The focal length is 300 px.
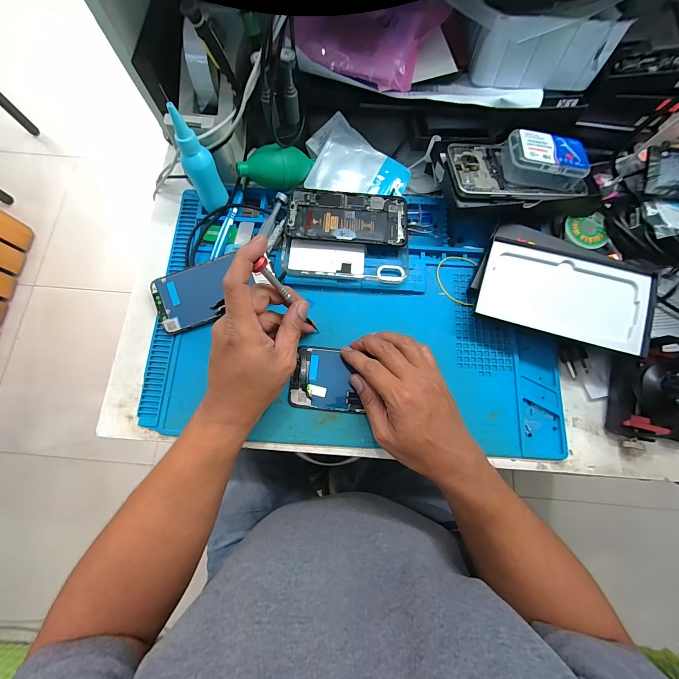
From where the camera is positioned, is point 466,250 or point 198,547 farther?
point 466,250

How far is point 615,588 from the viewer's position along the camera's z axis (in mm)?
1043

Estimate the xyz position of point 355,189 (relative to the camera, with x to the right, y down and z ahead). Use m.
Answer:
(0.020, -0.195, 0.391)

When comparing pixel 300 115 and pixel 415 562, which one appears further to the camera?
pixel 300 115

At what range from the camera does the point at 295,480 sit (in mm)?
520

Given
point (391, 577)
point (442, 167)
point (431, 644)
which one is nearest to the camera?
point (431, 644)

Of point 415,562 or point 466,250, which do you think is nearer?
point 415,562

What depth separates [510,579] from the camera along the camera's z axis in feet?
0.977

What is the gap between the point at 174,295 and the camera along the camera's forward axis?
14.22 inches

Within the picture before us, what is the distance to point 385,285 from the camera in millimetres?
373

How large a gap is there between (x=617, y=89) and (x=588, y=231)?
0.150m

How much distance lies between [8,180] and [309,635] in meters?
1.959

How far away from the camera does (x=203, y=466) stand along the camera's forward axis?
27.4cm

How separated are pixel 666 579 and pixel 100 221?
2.494m

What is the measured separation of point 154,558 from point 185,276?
28.8cm

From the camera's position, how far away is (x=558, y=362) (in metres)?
0.356

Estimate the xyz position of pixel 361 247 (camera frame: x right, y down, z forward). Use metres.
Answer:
(0.027, -0.115, 0.376)

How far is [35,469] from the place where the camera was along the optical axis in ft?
3.563

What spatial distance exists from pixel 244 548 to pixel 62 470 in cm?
124.8

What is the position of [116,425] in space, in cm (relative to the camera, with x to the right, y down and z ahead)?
(-25.3, 9.7, 33.9)

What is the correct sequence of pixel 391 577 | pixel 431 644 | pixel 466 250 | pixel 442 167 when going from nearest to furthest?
pixel 431 644, pixel 391 577, pixel 442 167, pixel 466 250

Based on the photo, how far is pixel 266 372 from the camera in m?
0.273

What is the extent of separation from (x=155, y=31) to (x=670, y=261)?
26.17 inches
